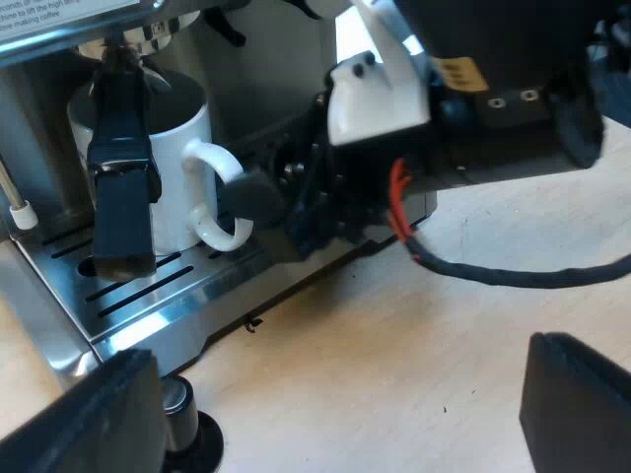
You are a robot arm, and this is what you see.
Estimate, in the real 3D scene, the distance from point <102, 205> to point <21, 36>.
About 7.2 cm.
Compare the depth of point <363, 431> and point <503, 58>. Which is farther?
Point <363, 431> is further away.
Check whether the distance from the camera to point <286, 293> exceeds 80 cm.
No
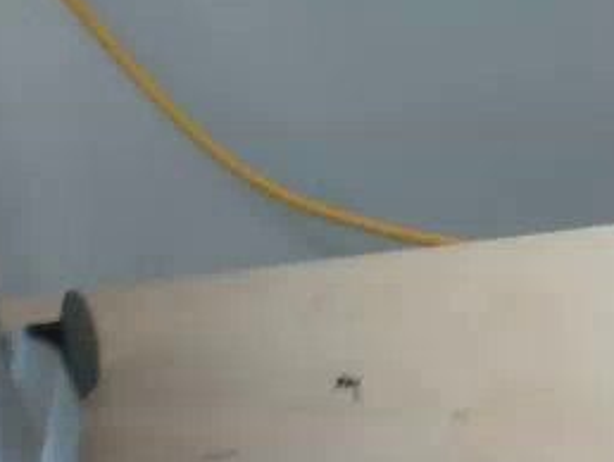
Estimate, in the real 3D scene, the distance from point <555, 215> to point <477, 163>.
About 9.0 cm.
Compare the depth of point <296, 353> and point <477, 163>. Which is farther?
Point <477, 163> is further away.
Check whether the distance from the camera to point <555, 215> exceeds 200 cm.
No
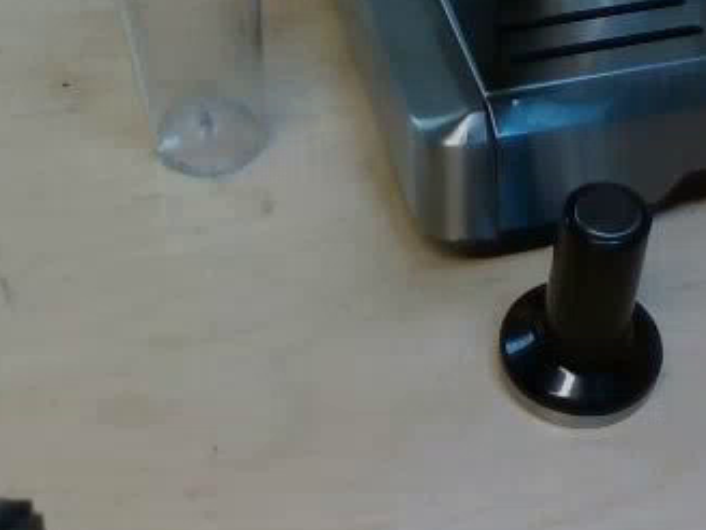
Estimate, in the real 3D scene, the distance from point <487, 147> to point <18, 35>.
About 20.7 cm.
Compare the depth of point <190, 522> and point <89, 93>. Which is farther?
Point <89, 93> is further away.
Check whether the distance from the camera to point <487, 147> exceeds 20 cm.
Yes
